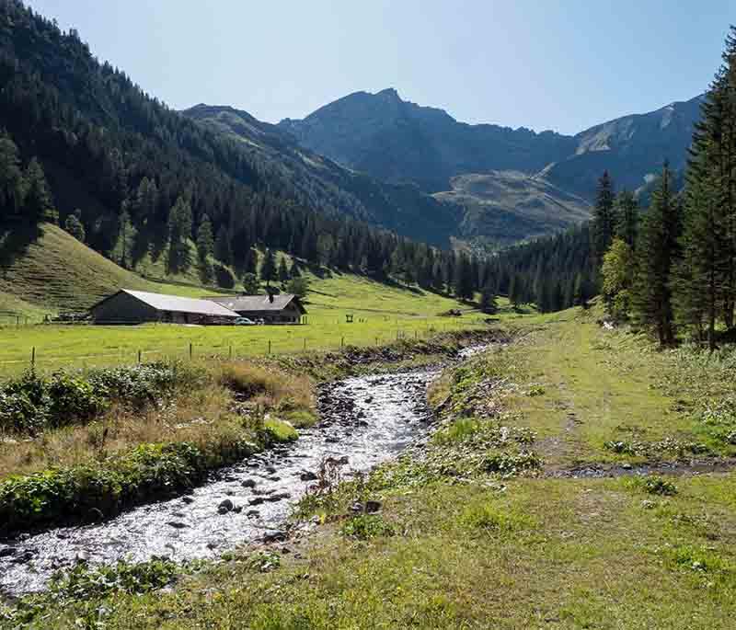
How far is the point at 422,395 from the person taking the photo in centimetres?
4459

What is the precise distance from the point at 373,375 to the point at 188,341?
817 inches

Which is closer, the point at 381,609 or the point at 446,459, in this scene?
the point at 381,609

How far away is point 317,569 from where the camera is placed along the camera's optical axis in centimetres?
1230

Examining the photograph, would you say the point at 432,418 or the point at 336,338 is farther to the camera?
the point at 336,338

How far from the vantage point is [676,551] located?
39.4ft

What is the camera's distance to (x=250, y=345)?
189ft

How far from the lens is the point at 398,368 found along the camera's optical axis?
61719 millimetres

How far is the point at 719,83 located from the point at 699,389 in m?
32.5

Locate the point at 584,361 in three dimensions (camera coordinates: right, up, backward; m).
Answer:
(19.41, -4.20, -47.75)

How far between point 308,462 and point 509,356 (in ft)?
110

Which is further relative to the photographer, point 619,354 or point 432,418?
point 619,354

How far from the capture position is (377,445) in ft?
97.0

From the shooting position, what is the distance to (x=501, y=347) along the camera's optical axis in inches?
2827

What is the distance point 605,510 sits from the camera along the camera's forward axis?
15.1 meters

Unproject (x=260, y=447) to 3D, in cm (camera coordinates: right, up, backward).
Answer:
(-557, -688, -2769)

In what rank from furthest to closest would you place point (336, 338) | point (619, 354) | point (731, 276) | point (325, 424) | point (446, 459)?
point (336, 338)
point (619, 354)
point (731, 276)
point (325, 424)
point (446, 459)

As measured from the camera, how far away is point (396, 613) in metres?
10.1

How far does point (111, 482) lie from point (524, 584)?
15823 millimetres

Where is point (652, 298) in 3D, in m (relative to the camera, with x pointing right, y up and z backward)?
(28.29, 1.65, -52.97)

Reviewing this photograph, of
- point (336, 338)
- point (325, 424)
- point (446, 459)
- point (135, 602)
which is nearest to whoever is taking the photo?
point (135, 602)

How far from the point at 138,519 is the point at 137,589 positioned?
21.0ft

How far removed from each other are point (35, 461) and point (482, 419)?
20653mm
